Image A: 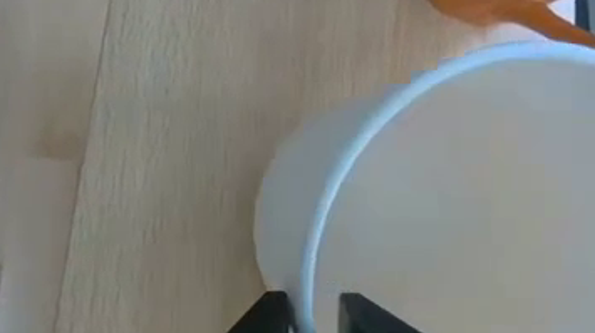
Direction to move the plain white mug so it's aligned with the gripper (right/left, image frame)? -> left
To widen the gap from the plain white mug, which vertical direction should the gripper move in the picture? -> down
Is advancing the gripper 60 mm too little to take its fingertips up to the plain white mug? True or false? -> false
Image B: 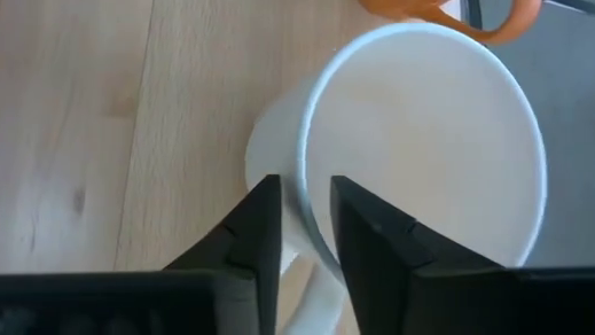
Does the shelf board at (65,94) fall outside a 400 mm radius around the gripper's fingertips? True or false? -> false
